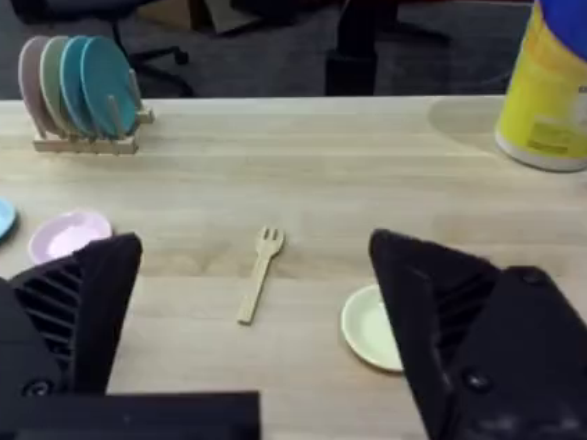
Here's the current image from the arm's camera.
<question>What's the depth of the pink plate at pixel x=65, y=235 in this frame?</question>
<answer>19.0 inches</answer>
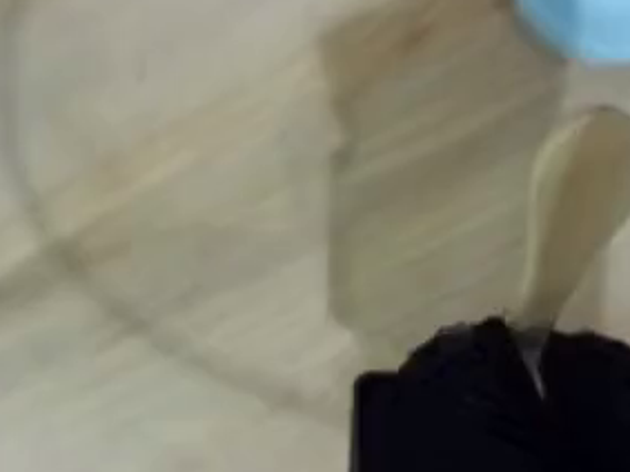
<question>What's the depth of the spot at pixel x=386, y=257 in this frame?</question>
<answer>12.6 inches</answer>
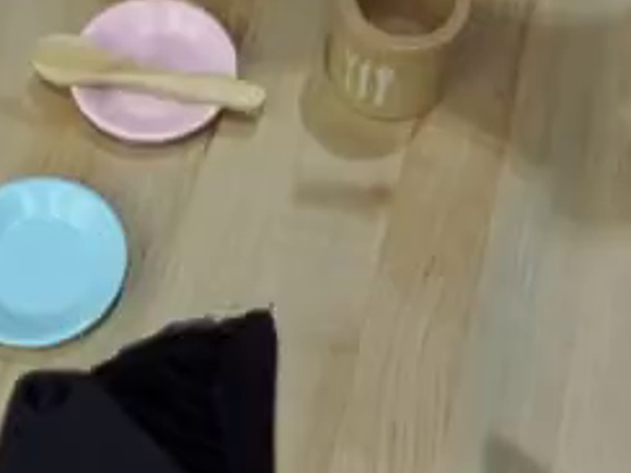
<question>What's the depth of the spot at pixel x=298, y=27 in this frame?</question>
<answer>18.6 inches</answer>
